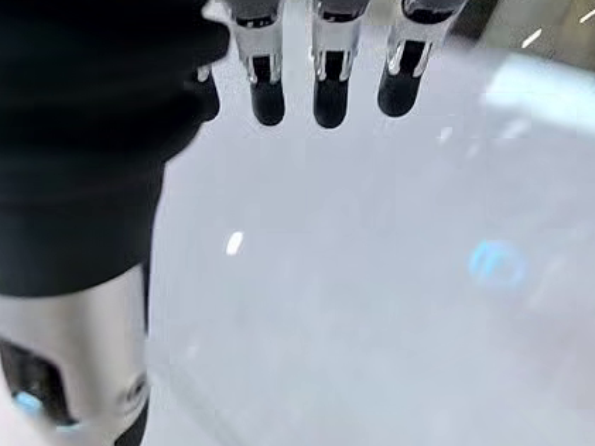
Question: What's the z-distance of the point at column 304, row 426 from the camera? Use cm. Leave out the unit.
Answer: 52.9

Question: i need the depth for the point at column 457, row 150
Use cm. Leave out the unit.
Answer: 57.6

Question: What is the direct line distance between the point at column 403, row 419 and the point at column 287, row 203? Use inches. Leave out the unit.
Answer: 12.1

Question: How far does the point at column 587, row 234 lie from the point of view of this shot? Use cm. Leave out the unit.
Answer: 51.9

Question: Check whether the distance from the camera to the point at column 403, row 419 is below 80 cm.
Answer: yes

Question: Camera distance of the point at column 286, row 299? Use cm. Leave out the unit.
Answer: 58.2

